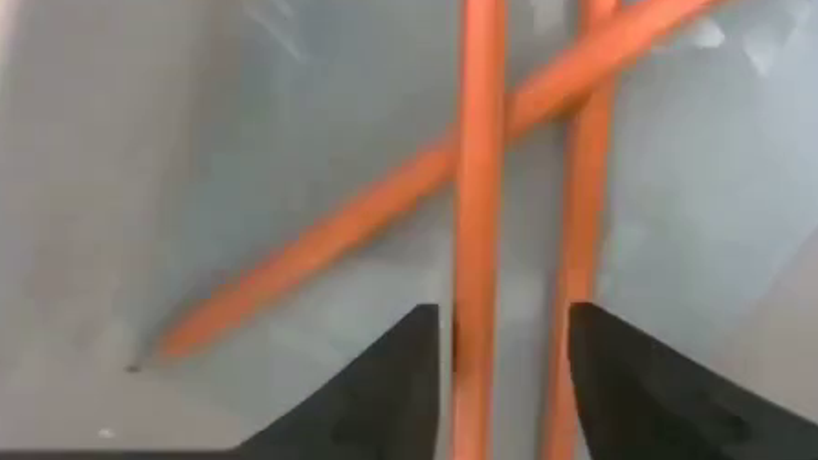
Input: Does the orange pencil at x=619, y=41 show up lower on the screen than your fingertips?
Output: no
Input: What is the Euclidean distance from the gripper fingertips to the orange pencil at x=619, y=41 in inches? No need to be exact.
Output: approx 2 inches
